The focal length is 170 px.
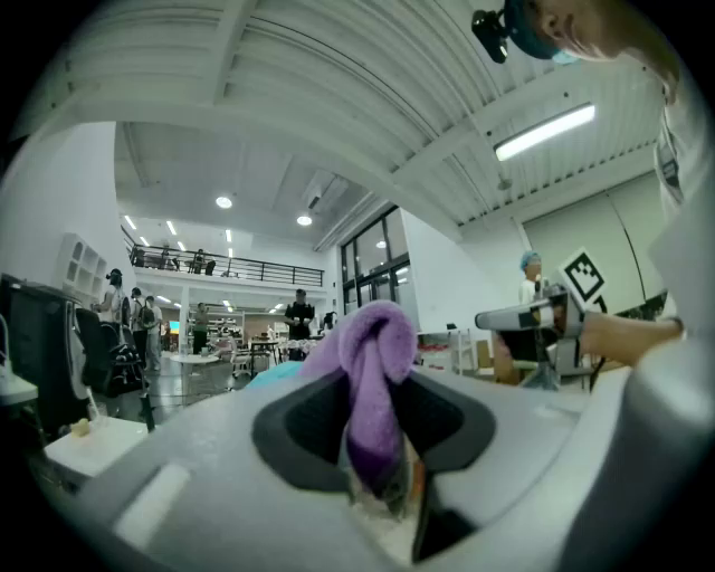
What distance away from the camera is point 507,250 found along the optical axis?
7.967ft

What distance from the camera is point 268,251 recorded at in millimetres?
6666

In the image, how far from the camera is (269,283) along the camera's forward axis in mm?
6046

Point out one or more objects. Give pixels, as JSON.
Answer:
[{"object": "cloth", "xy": [374, 335]}, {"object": "umbrella", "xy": [272, 375]}]

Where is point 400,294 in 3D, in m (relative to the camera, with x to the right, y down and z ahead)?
(0.971, 0.350, 4.732)

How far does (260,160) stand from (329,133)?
16.015 feet

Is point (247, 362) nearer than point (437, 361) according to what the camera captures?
No

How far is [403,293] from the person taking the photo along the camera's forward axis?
464.0 centimetres

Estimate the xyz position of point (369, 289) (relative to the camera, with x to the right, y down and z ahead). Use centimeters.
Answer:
(9.8, 26.5, 569.5)

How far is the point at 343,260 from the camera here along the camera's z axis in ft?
23.890

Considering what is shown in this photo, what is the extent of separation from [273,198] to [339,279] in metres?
4.275

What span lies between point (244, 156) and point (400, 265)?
236.10 inches

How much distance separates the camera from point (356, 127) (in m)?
1.266

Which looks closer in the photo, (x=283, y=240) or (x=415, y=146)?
(x=415, y=146)

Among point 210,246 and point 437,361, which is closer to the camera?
point 437,361

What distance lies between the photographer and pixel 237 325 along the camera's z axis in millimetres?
5272

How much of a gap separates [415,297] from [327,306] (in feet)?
13.709

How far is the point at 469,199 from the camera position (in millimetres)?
2287
